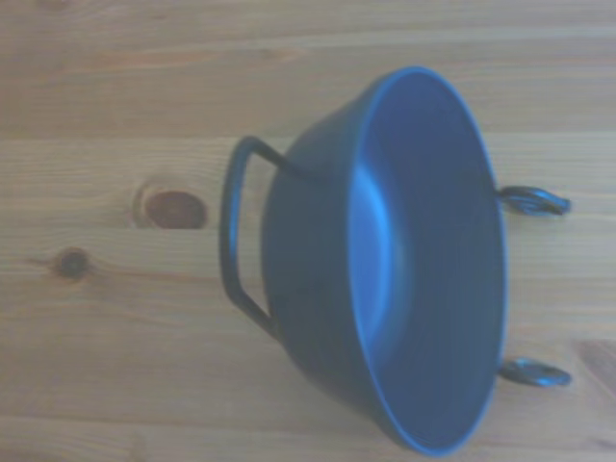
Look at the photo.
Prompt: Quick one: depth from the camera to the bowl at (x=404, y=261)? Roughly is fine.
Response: The bowl at (x=404, y=261) sits about 11 inches away.

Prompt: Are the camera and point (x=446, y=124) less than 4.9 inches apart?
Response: No

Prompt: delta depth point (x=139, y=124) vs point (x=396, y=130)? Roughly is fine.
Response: My estimate is 2 inches.

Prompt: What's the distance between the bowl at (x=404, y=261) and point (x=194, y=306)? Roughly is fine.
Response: ~4 inches

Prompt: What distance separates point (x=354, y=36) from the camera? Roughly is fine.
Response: Estimated at 12 inches.

